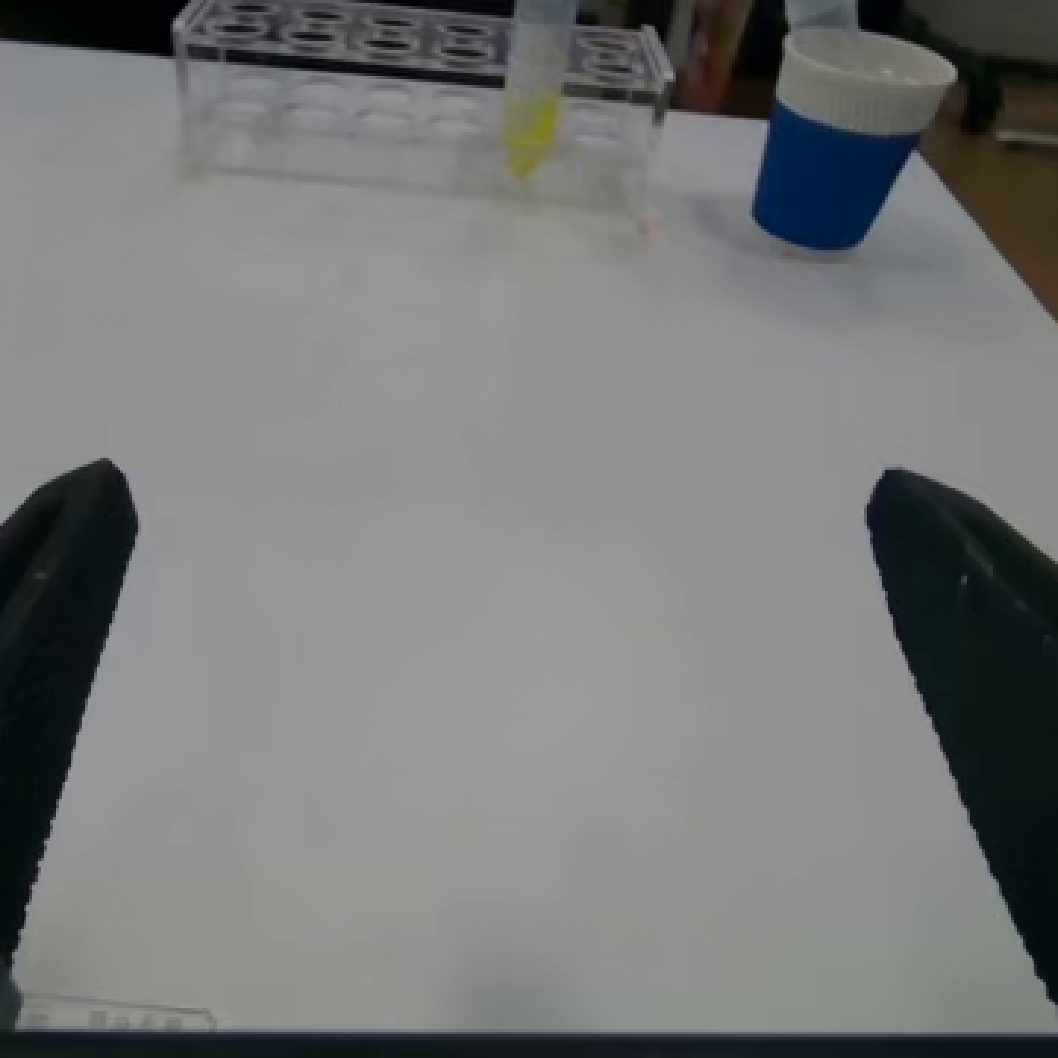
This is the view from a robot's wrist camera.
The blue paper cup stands 9.2 cm high.
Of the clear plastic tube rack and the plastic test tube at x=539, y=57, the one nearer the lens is the plastic test tube.
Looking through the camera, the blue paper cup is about 42.4 cm away.
